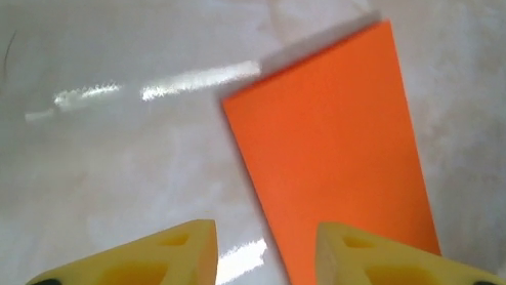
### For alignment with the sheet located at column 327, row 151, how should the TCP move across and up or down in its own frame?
The alignment correction needed for the sheet located at column 327, row 151 in the end effector's frame is 2.7 cm to the right and 2.9 cm down.

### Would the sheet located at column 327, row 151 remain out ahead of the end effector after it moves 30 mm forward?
yes

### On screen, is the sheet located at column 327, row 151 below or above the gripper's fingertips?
The sheet located at column 327, row 151 appears above the gripper's fingertips in the camera image.

